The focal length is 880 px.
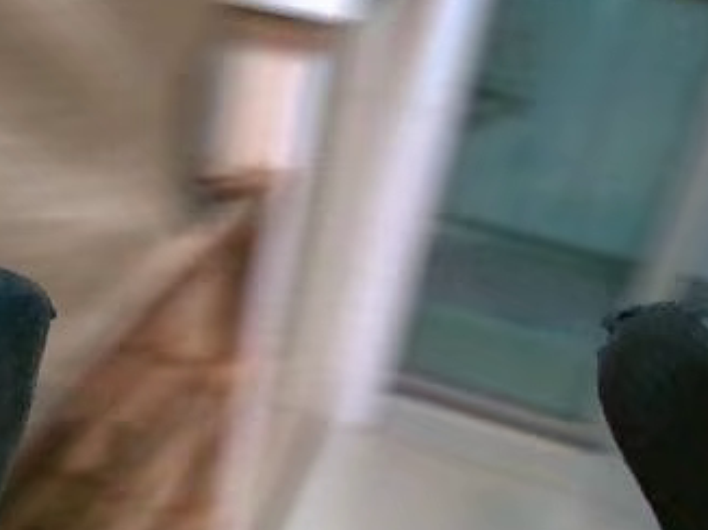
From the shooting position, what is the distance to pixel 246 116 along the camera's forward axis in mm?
679

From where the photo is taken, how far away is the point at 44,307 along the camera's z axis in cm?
10.0

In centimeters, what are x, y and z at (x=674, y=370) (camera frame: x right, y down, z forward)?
(3.2, 1.0, 9.2)

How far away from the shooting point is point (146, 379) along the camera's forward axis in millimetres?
710

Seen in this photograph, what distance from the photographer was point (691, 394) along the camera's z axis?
0.089 meters

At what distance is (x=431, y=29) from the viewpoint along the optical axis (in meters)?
1.082

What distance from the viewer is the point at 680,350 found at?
0.298 ft

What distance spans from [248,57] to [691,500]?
23.88 inches

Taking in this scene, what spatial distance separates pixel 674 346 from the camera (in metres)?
0.092

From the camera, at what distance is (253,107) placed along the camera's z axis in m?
0.676

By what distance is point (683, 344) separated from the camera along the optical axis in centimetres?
9.1

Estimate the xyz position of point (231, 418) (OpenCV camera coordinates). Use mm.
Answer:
(-118, 145, 828)

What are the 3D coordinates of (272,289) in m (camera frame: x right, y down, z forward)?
(-0.076, 0.023, 0.802)
